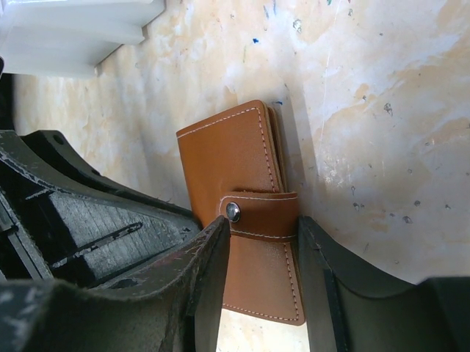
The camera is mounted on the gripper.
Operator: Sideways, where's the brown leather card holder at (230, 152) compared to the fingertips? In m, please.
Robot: 0.017m left
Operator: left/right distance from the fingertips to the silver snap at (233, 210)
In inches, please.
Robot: 0.6in left
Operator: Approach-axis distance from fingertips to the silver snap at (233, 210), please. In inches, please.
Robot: approximately 0.3in
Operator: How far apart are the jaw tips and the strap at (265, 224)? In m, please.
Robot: approximately 0.003m
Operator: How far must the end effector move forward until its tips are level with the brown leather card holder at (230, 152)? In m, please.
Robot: approximately 0.031m
